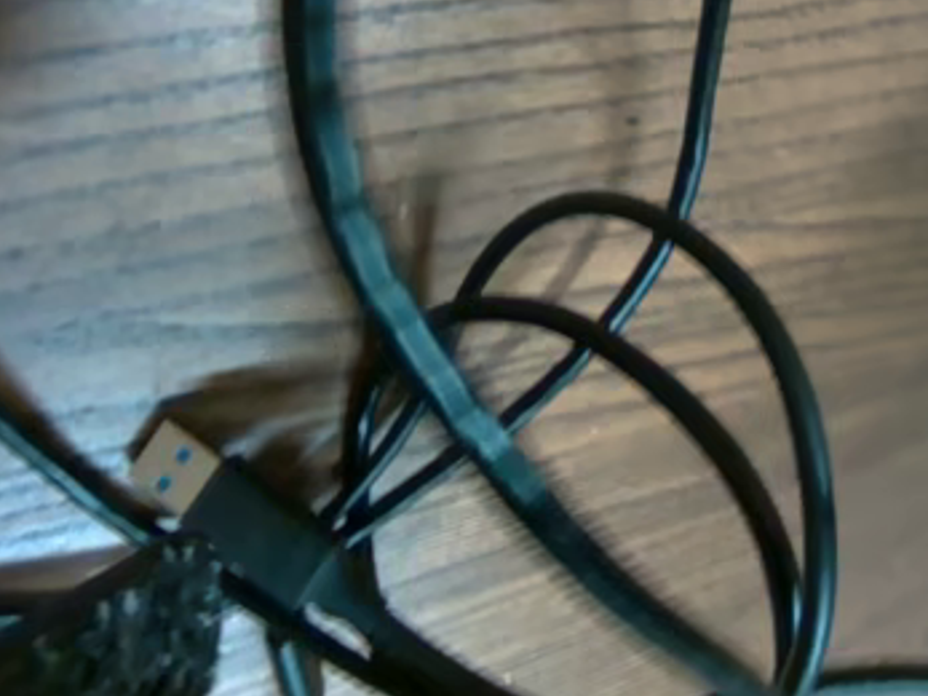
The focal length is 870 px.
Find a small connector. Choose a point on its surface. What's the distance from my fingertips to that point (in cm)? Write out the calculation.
Where the fingertips would meet: at (581, 583), depth ≈ 9.5 cm
Small connector: at (175, 464), depth ≈ 15.4 cm
Ahead = object depth - fingertip depth = 15.4 - 9.5 = 5.9 cm
Right of the fingertips ≈ -7.3 cm
Down from the fingertips ≈ 0.0 cm
Total distance = sqrt(ahead^2 + right^2 + down^2) = sqrt(5.9^2 + (-7.3)^2 + 0.0^2) = 9.4 cm
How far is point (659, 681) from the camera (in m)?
0.258
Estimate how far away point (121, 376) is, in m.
0.144
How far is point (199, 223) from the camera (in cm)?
14.2
